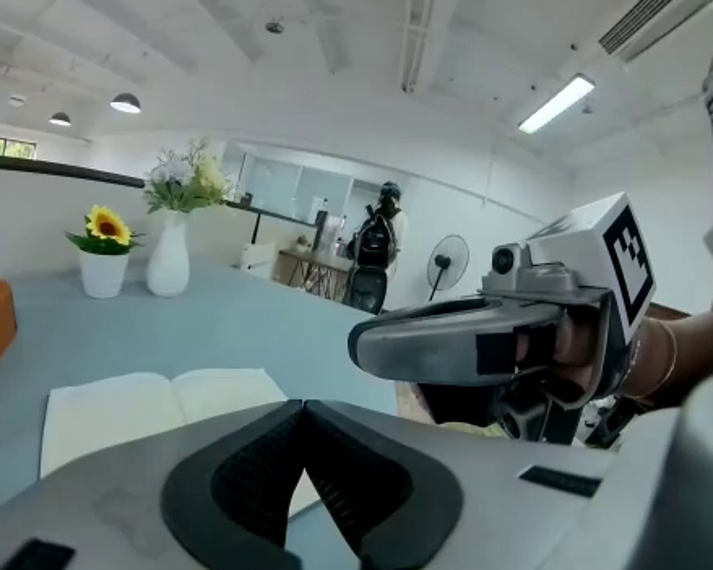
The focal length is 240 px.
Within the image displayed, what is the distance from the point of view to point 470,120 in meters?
3.321

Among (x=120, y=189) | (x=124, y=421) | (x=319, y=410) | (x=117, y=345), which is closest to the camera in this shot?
(x=319, y=410)

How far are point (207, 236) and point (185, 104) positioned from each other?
4544 mm

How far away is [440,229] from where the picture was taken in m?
3.617

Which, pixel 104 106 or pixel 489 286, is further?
pixel 104 106

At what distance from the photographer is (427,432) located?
0.252 feet

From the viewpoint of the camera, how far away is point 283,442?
0.083 meters

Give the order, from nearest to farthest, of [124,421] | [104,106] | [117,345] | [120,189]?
[124,421], [117,345], [120,189], [104,106]

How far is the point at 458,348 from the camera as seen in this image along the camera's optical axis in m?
0.115

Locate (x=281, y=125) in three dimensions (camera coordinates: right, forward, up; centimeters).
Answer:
(-109.0, 338.3, 257.9)

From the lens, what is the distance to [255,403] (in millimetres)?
271

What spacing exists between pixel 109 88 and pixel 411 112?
5399 millimetres

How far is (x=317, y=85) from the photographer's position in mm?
3259

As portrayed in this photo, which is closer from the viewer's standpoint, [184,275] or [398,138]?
[184,275]

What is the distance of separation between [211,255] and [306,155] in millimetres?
3462

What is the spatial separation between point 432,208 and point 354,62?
97.85 inches

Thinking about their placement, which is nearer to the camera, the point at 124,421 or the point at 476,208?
the point at 124,421

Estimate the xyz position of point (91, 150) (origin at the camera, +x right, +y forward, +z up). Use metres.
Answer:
(-5.628, 2.983, 3.094)

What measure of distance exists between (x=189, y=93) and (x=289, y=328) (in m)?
5.317

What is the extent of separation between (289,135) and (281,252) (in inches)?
102.21

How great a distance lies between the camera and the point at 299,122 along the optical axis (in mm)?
3375

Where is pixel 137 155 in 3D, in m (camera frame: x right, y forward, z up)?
(-4.207, 3.269, 2.671)

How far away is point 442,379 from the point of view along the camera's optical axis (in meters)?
0.118
